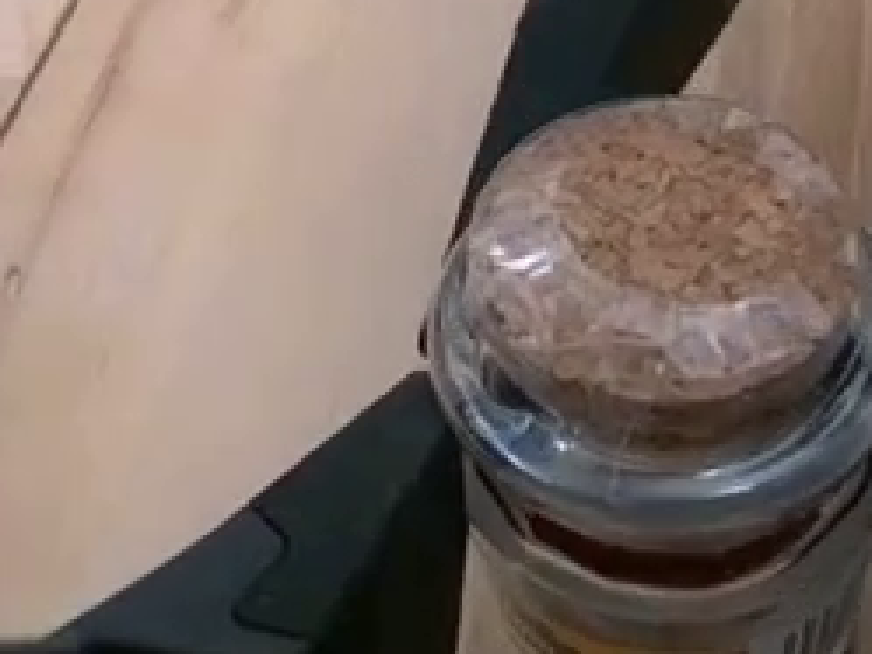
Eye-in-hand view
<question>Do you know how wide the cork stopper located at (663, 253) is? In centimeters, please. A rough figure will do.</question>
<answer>To fit around the cork stopper located at (663, 253), the fingers should spread 3cm.</answer>
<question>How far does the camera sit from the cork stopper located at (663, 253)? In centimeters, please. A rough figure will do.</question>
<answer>The range from the camera to the cork stopper located at (663, 253) is 8cm.</answer>
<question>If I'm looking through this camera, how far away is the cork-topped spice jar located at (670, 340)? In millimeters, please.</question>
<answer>The depth of the cork-topped spice jar located at (670, 340) is 79mm.</answer>
